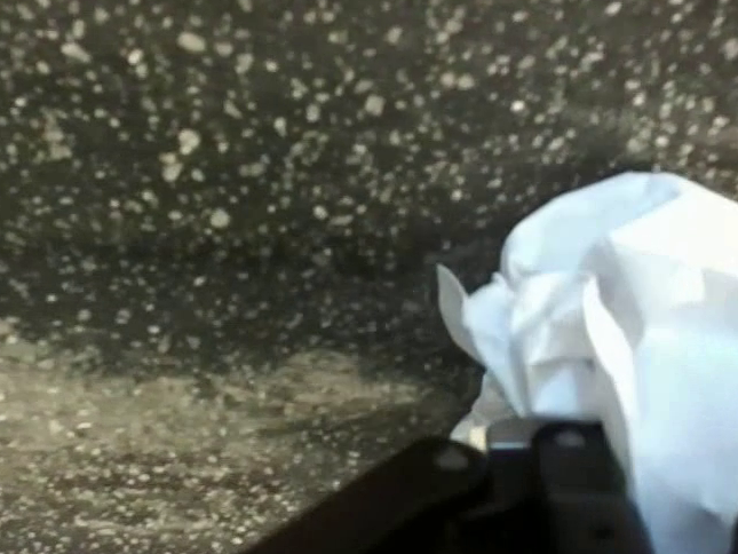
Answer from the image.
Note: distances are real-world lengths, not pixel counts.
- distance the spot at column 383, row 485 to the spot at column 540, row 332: 43 mm
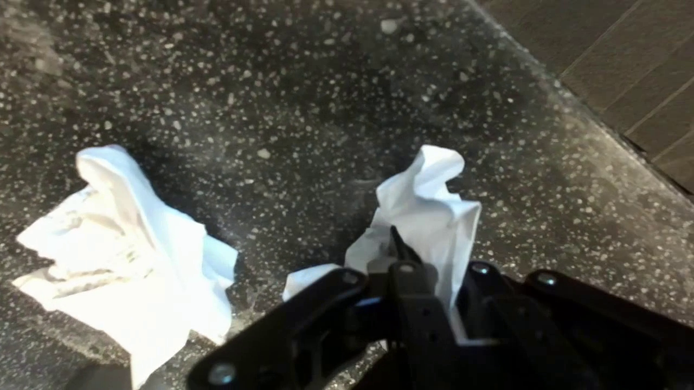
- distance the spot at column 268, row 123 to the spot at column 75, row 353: 216 mm
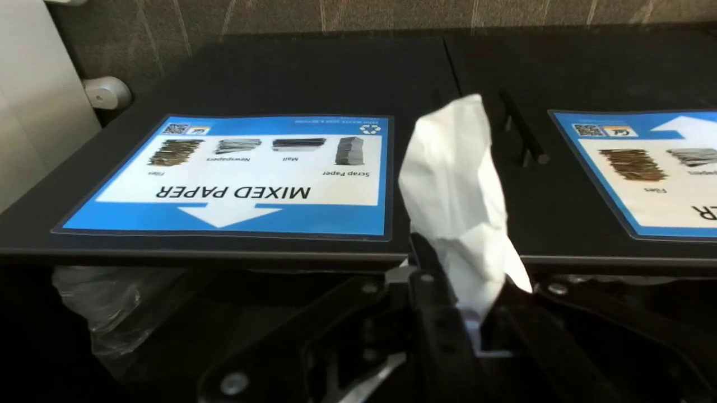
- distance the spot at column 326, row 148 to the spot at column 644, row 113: 376 mm
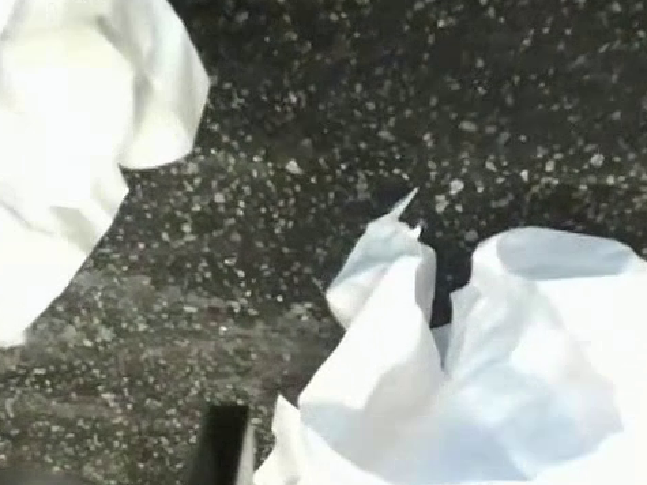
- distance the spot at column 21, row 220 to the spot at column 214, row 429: 93 mm
